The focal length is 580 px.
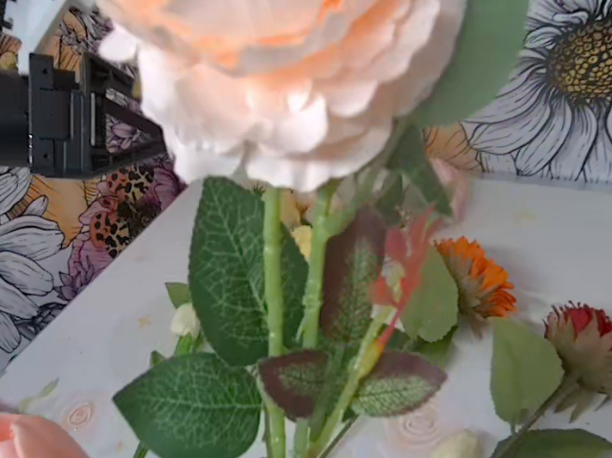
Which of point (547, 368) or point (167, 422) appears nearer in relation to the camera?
point (167, 422)

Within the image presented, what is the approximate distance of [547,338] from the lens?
46.1cm

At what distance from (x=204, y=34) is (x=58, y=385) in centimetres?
65.3

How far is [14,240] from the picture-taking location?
2.548 ft

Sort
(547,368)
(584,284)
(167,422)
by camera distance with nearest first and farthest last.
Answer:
(167,422), (547,368), (584,284)

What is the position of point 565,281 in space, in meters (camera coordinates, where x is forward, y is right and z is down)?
(0.543, 0.240, 0.048)

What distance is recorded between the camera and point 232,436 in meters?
0.164

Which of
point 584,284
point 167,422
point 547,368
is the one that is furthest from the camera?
point 584,284

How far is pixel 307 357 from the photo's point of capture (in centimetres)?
15.0

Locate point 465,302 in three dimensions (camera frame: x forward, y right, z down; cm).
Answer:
(53.8, 14.7, 6.7)

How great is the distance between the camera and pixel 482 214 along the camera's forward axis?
0.643 metres

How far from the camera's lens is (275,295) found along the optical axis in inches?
5.94

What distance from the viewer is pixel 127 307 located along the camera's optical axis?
0.718 m

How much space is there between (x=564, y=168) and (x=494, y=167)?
3.26 inches

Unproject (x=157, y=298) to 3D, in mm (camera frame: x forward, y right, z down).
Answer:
(714, -188, 85)

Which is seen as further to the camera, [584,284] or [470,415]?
[584,284]

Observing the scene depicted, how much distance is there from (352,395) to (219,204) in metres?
0.062

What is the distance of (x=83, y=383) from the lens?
0.643 meters

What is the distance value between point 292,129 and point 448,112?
1.40 inches

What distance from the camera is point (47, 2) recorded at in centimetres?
36.5

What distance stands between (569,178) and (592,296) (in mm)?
217

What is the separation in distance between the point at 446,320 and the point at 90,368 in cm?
41.0
